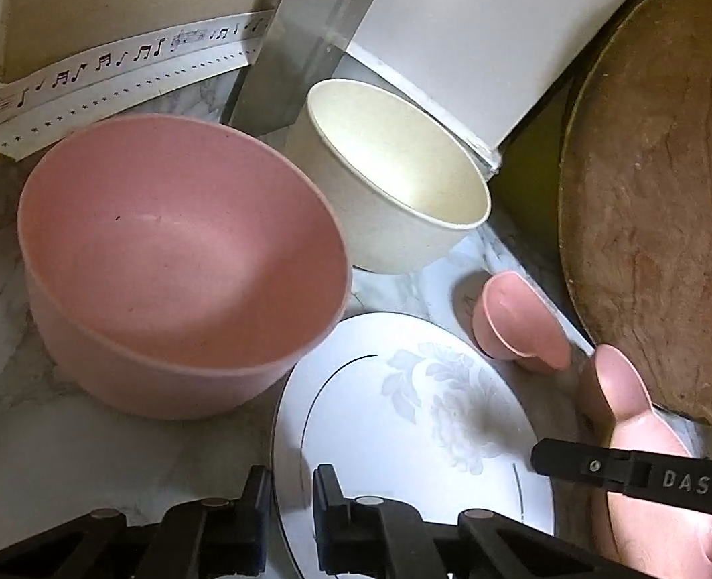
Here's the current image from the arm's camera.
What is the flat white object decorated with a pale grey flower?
It is a plate.

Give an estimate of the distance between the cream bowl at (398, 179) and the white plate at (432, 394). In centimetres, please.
~15.0cm

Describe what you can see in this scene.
A large pink bowl, a cream bowl and a white plate with a pale flower design sit on a marbled surface. Smaller pink pieces and a round brown wood-look object are on the right, and a strip printed with music notes is at the top left. Black gripper parts show along the bottom edge.

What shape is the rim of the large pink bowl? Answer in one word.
Round

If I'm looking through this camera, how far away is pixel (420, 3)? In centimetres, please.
~28.1cm

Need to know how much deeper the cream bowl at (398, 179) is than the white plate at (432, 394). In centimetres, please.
~9.5cm

